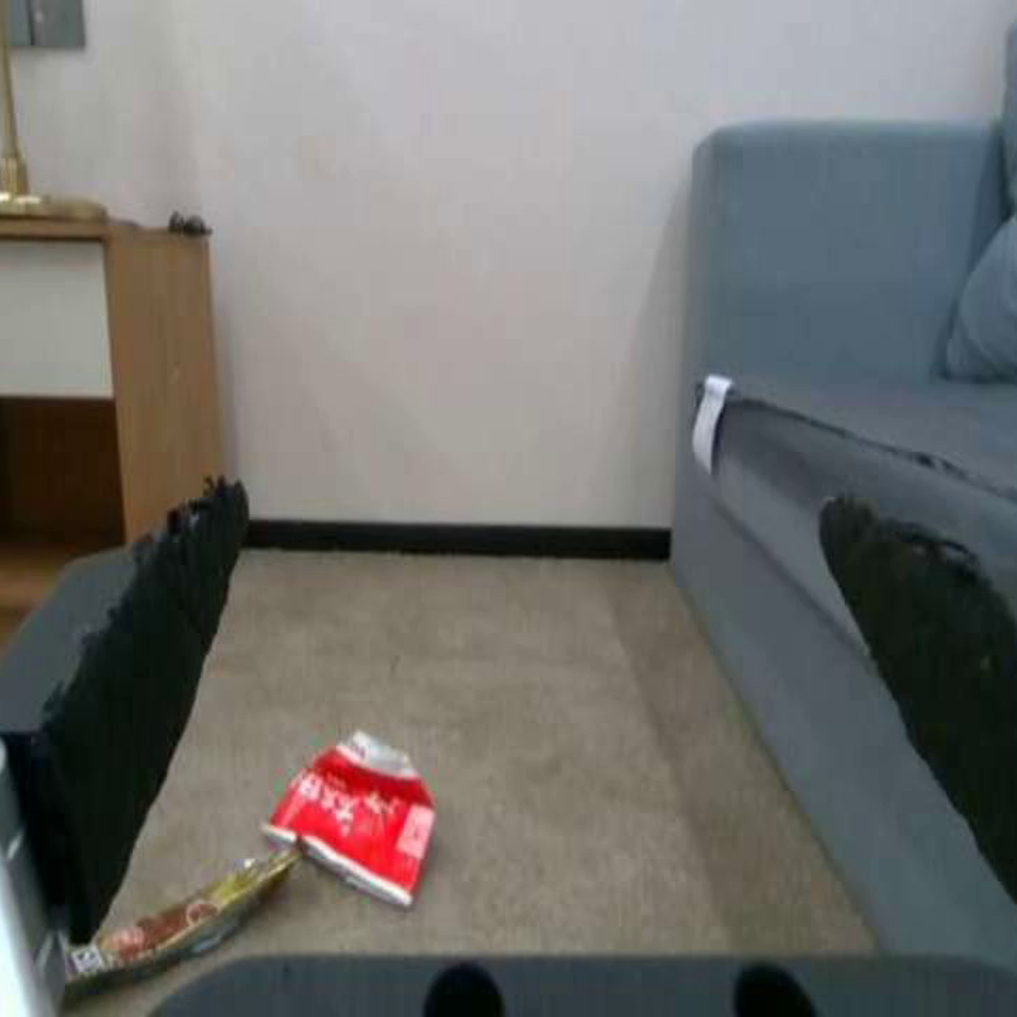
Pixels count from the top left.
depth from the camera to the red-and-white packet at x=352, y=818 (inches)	25.1
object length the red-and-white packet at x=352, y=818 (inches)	5.9
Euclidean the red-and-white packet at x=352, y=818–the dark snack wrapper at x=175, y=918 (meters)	0.158
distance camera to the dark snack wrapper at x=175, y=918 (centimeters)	54.9
